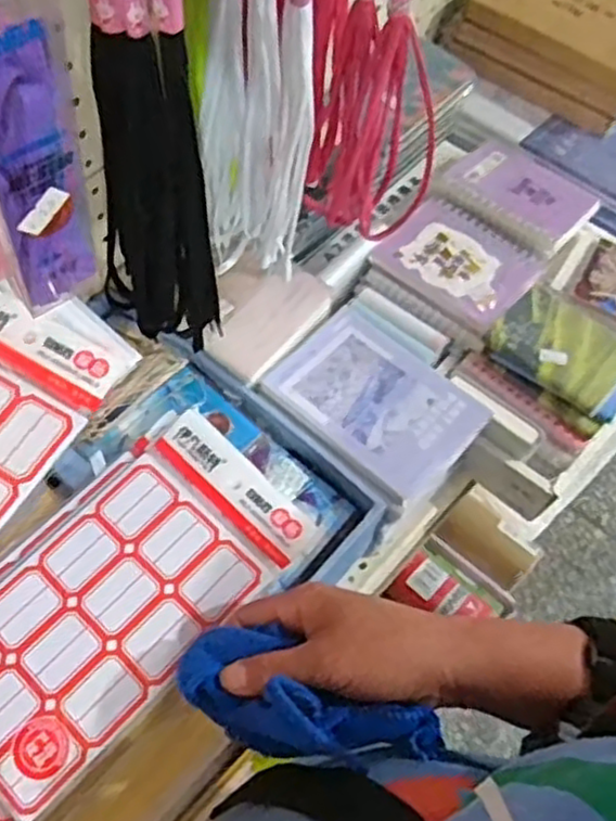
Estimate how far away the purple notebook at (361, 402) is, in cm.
58.1
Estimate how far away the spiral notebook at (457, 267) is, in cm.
63.9
